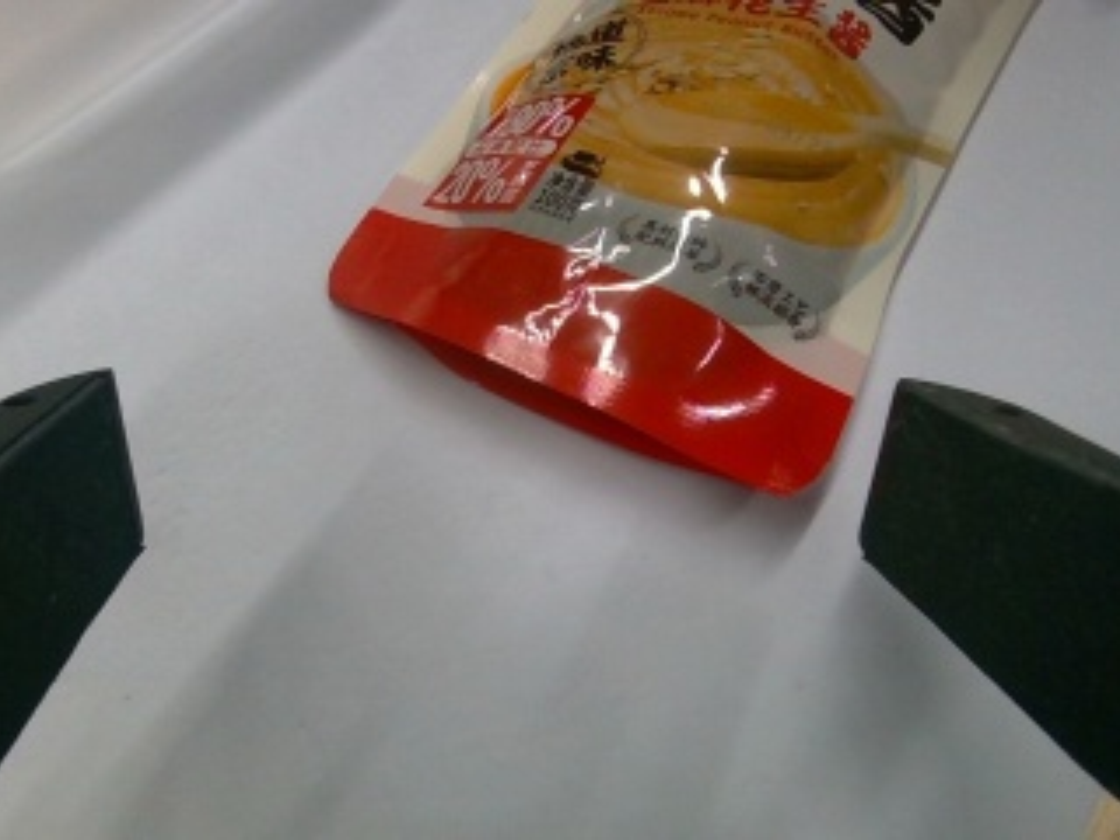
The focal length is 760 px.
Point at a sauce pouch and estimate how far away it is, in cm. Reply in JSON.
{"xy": [684, 211], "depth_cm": 12.1}
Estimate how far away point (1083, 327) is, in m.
0.13
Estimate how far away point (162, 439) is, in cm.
13.6
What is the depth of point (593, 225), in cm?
12.3
